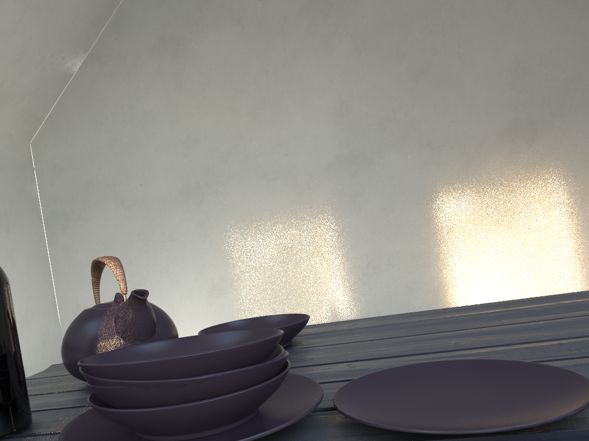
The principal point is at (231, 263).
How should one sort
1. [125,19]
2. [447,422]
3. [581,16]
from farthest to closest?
[125,19]
[581,16]
[447,422]

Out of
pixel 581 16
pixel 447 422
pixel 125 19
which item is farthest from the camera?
pixel 125 19

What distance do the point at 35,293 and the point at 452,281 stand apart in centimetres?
344

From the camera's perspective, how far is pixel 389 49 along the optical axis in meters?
3.94

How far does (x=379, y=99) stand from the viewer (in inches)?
156

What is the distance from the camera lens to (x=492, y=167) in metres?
3.80

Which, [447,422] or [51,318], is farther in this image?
[51,318]

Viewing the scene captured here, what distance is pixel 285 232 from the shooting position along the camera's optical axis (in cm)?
416

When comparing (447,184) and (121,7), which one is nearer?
(447,184)

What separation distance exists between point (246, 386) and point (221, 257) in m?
3.80

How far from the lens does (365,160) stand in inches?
158

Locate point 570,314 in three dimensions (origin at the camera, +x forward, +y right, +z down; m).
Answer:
(0.87, 0.58, 0.09)

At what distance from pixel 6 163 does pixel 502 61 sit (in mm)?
4025

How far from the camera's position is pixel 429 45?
387cm

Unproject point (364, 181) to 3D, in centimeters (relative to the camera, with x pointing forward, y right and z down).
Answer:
(401, 106, -66)

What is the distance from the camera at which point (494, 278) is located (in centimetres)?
383

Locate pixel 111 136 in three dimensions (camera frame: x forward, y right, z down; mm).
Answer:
(4469, -1058, -1130)

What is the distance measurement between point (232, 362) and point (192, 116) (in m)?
4.07

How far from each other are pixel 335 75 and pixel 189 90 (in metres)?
1.22

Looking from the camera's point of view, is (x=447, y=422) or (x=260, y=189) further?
(x=260, y=189)

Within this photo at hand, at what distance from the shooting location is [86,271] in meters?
4.57

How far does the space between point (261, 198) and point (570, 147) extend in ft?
7.61

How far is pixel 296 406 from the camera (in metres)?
0.53
